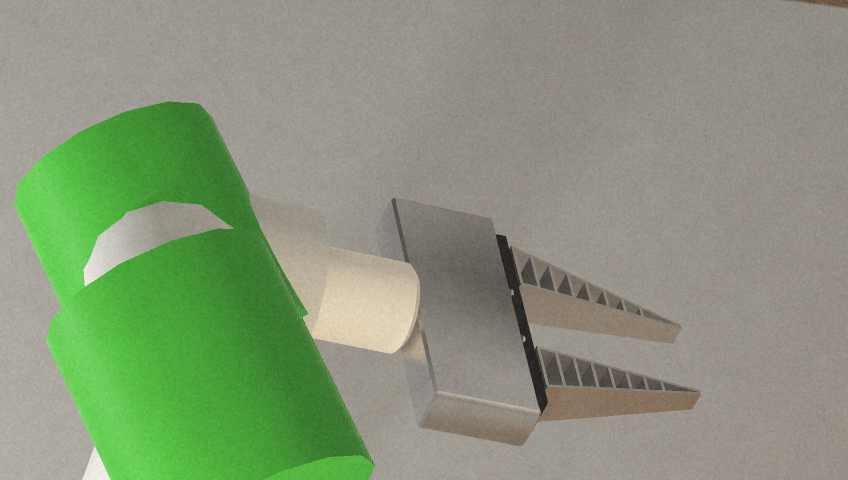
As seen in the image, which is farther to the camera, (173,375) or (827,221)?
(827,221)

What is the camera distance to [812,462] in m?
2.266

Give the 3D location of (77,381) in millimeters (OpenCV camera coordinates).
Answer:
(-147, 60, 1626)

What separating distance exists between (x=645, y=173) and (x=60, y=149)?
61.7 centimetres

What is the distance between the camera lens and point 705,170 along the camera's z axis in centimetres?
233.2

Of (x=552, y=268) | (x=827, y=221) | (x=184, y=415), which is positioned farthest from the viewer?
(x=827, y=221)

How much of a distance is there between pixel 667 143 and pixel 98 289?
78.3 centimetres

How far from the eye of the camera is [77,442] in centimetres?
227.7

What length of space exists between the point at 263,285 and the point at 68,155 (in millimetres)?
202

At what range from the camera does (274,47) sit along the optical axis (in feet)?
7.755

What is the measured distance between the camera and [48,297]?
2309 mm

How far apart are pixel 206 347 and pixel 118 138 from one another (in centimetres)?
22.1

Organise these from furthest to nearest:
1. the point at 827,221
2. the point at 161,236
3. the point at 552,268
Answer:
1. the point at 827,221
2. the point at 552,268
3. the point at 161,236

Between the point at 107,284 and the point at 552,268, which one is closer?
the point at 107,284

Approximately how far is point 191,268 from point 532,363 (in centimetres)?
29.4

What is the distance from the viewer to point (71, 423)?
228.1 cm

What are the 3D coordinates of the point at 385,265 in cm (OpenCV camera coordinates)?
(-1.9, 1.2, 185.1)

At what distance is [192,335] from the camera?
159.8cm

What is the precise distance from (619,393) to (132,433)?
0.349 meters

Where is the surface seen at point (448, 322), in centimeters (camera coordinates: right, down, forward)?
(1.2, 4.0, 185.4)

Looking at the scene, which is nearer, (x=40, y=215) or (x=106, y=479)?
(x=106, y=479)

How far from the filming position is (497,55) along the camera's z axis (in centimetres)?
236.0

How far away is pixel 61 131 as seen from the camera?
234.6 centimetres
